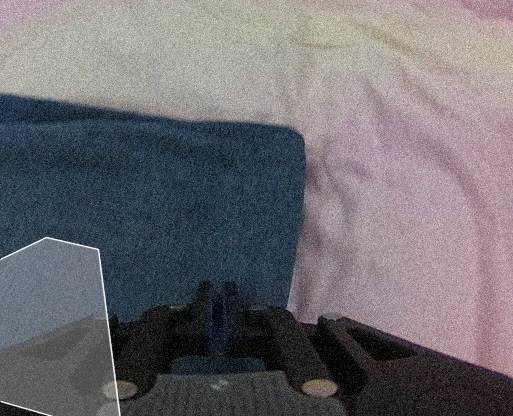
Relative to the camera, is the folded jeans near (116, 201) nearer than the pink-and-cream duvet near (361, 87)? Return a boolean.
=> True
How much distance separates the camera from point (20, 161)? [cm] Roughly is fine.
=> 17 cm.
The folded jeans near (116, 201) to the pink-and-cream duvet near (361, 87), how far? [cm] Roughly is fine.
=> 19 cm.
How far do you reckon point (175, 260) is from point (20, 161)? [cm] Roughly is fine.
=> 12 cm.
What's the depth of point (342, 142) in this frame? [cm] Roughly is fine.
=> 22 cm.
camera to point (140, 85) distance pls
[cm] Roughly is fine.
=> 24 cm.
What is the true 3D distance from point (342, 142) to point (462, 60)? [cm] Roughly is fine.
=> 17 cm.
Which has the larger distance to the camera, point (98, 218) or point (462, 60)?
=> Point (462, 60).
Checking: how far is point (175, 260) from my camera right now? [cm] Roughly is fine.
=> 14 cm.
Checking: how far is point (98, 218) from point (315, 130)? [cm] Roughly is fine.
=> 15 cm.
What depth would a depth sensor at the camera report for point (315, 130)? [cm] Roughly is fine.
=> 22 cm.
